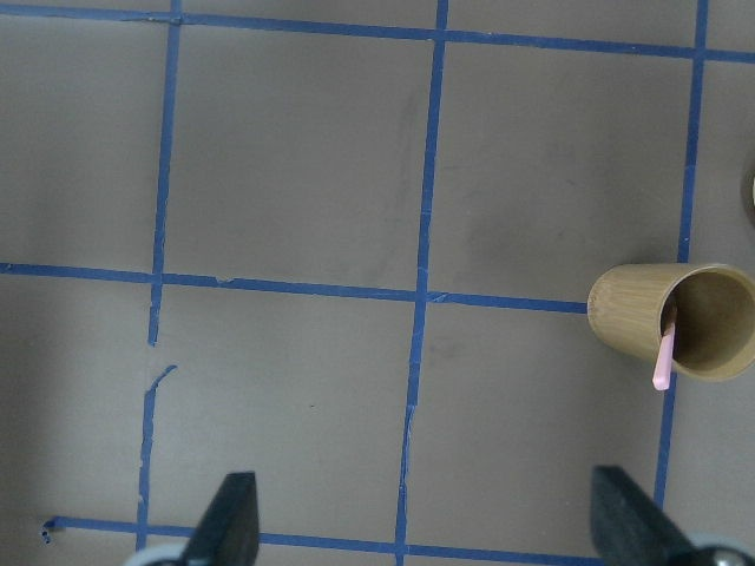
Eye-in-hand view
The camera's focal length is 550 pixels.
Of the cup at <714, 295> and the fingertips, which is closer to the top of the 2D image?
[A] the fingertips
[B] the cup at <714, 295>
B
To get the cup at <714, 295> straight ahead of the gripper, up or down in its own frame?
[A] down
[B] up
B
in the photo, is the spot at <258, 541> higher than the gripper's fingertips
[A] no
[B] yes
A
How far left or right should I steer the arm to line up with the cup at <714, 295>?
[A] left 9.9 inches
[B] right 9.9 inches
B
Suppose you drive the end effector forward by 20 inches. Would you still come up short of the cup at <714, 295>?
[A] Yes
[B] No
B
